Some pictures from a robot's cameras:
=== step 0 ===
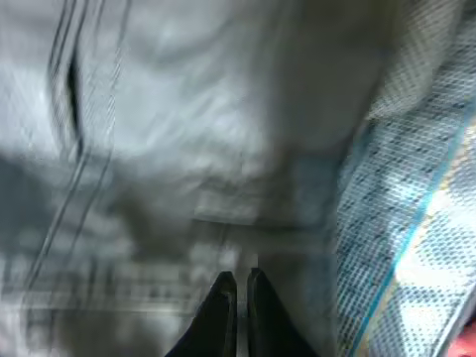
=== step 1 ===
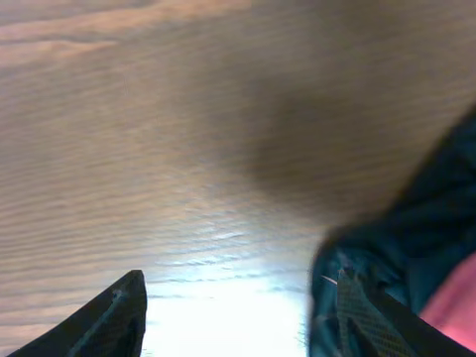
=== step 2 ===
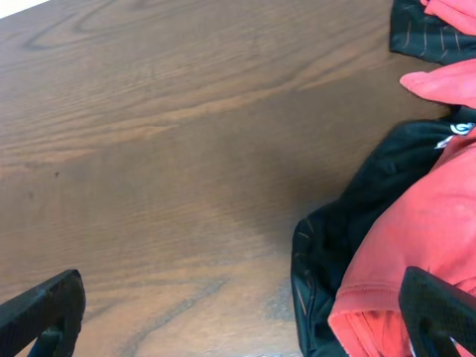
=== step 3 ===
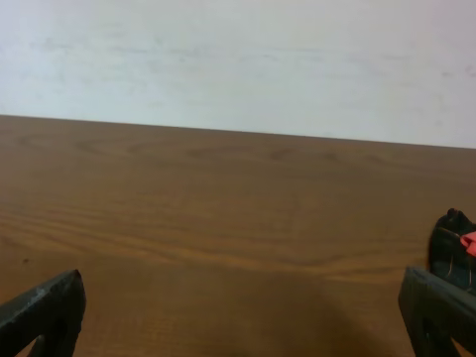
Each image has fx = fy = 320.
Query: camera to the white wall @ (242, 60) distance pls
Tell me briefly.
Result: Close to 538 millimeters.
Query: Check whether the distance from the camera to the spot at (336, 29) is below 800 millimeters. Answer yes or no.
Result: yes
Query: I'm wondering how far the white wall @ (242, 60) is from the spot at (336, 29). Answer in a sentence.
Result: The distance is about 155 millimeters.
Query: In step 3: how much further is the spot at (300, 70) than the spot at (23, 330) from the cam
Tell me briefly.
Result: by 465 millimeters
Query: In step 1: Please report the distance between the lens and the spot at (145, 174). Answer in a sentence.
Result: I'd say 195 millimeters.
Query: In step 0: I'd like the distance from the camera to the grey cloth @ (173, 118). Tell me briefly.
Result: Around 156 millimeters.
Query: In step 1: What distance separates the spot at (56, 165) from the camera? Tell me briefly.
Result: 203 millimeters from the camera.
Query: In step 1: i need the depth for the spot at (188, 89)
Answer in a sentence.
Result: The spot at (188, 89) sits about 195 millimeters away.
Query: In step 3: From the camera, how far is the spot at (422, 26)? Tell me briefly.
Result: Roughly 482 millimeters.
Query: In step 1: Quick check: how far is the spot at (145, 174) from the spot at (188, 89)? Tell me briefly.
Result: Around 57 millimeters, point to point.
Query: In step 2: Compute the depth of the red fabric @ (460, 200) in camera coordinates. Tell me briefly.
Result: Roughly 236 millimeters from the viewpoint.
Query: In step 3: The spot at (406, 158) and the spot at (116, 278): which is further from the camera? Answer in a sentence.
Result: The spot at (406, 158), it's more distant.
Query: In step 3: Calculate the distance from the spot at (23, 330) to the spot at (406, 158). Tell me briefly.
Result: Straight line: 571 millimeters.
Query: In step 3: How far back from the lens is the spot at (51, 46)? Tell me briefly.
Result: Approximately 567 millimeters.
